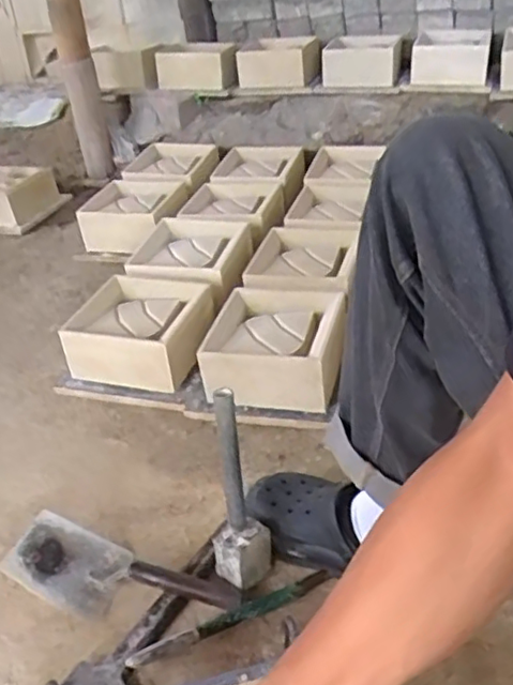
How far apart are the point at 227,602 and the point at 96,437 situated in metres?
0.41

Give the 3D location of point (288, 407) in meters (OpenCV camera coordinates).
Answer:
(0.052, 0.104, 1.065)

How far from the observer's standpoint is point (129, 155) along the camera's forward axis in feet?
6.95

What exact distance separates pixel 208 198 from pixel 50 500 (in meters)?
0.93

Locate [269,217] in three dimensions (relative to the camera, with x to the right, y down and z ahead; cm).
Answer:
(3.1, -29.5, 157.8)

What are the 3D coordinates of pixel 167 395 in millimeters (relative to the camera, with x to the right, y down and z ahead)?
(-150, 89, 1123)

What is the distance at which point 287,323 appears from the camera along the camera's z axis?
113.7 centimetres

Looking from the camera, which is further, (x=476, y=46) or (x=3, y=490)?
(x=476, y=46)

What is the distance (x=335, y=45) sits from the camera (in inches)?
85.63

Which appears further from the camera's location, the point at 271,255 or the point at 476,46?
the point at 476,46

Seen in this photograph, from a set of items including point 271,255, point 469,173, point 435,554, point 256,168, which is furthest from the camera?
point 256,168

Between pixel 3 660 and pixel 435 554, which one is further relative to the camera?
pixel 3 660

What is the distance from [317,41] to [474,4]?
0.50 meters

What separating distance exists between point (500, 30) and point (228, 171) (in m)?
0.97

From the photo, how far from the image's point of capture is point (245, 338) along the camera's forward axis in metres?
1.08

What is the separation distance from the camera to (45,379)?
1219 millimetres

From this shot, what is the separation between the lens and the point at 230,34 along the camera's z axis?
2.43 m

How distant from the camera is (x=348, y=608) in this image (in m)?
0.37

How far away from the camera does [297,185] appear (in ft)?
5.65

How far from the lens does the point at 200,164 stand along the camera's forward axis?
186.0 cm

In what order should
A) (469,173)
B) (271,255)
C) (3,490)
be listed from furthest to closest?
1. (271,255)
2. (3,490)
3. (469,173)

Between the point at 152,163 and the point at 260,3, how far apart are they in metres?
0.94

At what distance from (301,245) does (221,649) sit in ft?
2.78
